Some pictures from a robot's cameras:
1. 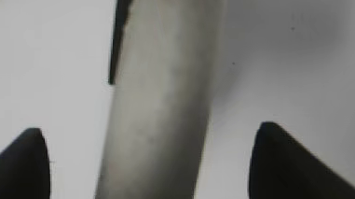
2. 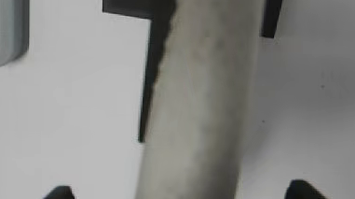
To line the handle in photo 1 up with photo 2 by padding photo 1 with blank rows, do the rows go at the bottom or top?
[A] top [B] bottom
[A] top
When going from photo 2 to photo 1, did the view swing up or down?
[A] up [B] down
[B] down
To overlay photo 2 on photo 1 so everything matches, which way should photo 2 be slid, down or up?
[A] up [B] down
[A] up
